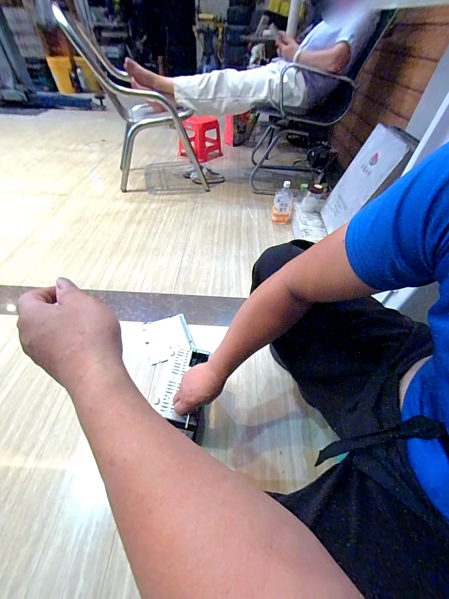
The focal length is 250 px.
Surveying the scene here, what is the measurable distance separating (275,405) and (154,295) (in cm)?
63.0

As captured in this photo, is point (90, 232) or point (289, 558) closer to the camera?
point (289, 558)

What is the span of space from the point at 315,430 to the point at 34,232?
1.616m

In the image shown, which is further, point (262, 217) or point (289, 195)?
point (262, 217)

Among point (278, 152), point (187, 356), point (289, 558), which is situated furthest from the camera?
point (278, 152)

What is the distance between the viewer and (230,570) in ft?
0.382

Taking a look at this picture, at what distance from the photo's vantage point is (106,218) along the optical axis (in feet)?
4.650

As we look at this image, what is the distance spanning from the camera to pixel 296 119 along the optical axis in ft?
4.900

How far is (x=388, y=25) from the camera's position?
3.825 ft

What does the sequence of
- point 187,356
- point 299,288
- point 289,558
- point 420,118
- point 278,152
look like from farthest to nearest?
point 278,152 → point 420,118 → point 187,356 → point 299,288 → point 289,558

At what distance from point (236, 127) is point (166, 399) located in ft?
8.216

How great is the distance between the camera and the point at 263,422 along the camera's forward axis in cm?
70.4

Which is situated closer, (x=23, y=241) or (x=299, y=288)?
(x=299, y=288)

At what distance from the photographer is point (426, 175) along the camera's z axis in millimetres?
212

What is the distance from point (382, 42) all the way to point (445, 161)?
165.3 cm

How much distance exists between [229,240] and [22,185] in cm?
160.2

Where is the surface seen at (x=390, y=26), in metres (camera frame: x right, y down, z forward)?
(0.772, -1.266, 1.175)

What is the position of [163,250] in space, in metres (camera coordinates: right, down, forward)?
(-0.311, -0.245, 1.245)

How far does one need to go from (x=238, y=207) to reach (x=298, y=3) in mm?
1464

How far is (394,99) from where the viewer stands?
4.156 feet

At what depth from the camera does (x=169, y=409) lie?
0.531 metres

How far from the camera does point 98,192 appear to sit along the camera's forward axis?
5.474ft

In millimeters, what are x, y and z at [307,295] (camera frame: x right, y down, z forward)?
(128, -6, 381)
